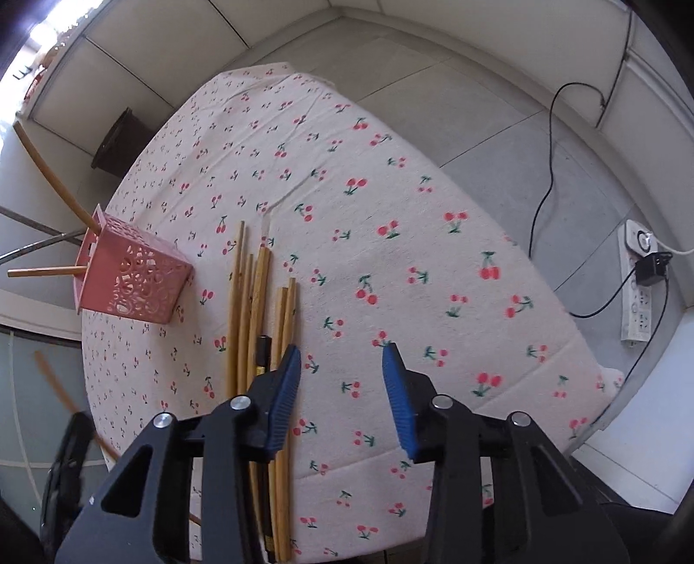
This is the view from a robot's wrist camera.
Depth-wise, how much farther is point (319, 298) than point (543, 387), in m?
0.061
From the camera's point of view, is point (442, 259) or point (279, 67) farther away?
point (279, 67)
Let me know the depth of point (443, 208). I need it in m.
0.156
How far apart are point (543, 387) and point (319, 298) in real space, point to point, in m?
0.152
